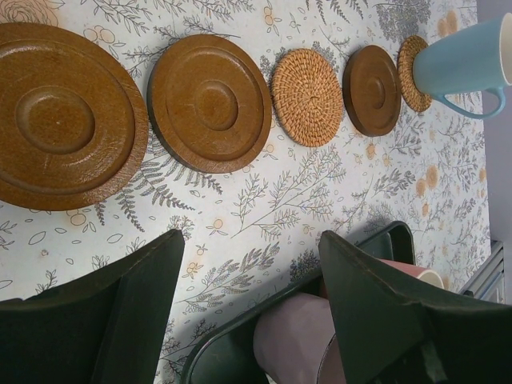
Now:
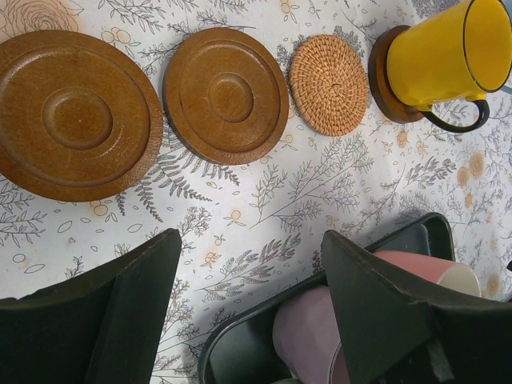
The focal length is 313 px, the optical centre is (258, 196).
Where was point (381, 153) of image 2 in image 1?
[352, 164]
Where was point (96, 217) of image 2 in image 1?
[73, 227]
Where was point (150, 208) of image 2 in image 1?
[132, 217]
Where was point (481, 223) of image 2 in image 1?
[435, 230]
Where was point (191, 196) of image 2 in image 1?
[174, 205]
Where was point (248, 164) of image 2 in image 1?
[231, 173]
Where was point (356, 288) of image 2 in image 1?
on the gripper
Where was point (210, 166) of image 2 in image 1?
[194, 173]
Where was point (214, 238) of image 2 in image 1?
[196, 247]
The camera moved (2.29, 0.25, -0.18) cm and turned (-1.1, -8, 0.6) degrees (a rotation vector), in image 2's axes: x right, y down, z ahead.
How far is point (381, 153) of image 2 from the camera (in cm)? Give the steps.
Match in image 1: (352, 164)
Lens distortion: small
With the camera's turn undone = (352, 164) rotated by (1.1, 8, -0.6) degrees = (402, 155)
Parallax in x = 402 - 381 = 21 px
Pixels from centre = 402 - 258 = 144 px
Depth = (focal length * move right - pixels from centre * move ahead) / parallax = (313 * 2.29 - 144 * (-0.18)) / 21 = (716.77 - (-25.92)) / 21 = 742.69 / 21 = 35.4 cm
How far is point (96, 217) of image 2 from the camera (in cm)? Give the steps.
Match in image 1: (73, 227)
Lens distortion: small
With the camera's turn undone = (73, 227) rotated by (1.1, 8, -0.6) degrees = (128, 221)
Parallax in x = 128 - 96 = 32 px
Pixels from centre = 128 - 258 = -130 px
Depth = (focal length * move right - pixels from centre * move ahead) / parallax = (313 * 2.29 - (-130) * (-0.18)) / 32 = (716.77 - 23.4) / 32 = 693.37 / 32 = 21.7 cm
